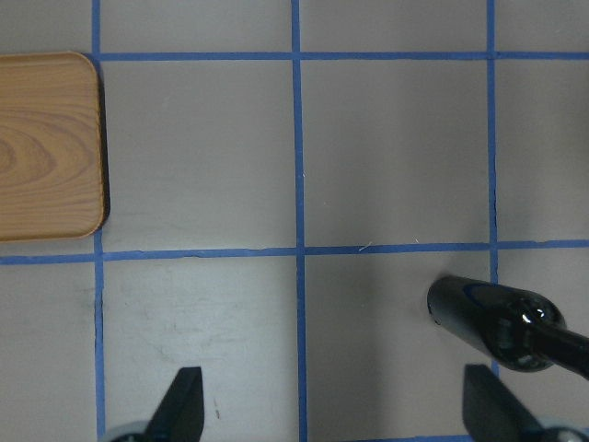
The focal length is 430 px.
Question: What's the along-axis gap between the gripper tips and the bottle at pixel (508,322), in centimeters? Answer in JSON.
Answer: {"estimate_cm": 19.7}

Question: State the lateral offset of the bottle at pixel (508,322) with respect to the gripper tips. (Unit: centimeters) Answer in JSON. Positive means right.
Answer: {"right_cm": 16.7}

